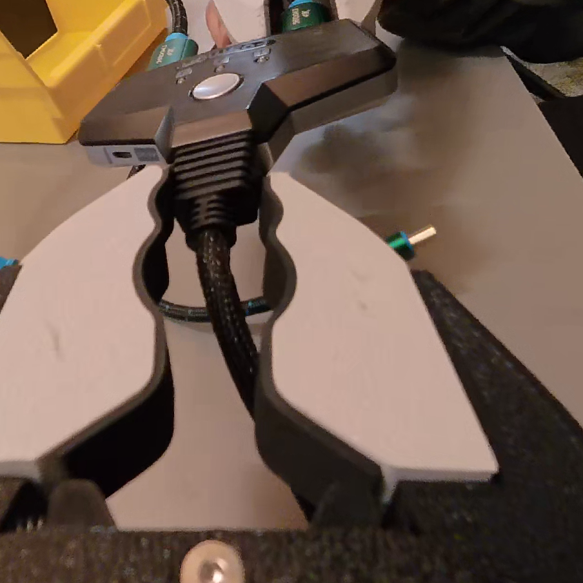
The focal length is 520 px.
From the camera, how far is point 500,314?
0.728 ft

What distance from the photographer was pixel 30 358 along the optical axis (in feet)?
0.240

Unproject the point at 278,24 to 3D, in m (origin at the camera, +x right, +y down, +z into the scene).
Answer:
(-0.005, -0.106, 0.190)

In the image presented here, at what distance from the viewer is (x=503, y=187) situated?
0.862 feet

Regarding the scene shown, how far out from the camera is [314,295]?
0.090m

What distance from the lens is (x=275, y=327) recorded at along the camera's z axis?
0.083 meters

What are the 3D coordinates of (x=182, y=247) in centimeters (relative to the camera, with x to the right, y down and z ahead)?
(-5.9, -2.6, 26.9)

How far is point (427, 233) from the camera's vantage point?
0.241 metres

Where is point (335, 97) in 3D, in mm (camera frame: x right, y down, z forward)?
(12, -57, 144)

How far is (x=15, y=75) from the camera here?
297mm

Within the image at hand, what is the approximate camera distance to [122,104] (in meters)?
0.153

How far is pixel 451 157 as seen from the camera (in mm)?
282

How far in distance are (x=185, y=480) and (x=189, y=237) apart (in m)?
0.108

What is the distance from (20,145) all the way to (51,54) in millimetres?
154
